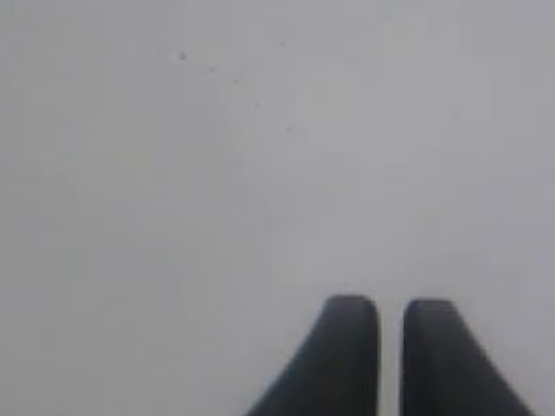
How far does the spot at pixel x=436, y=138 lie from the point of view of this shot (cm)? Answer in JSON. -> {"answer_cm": 62.4}
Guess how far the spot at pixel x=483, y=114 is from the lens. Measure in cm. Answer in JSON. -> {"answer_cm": 61.8}
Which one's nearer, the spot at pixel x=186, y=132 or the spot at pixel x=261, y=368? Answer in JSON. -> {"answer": "spot at pixel x=186, y=132"}
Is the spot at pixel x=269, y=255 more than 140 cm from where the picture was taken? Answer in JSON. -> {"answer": false}
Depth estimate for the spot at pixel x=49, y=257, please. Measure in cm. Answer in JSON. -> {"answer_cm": 70.0}
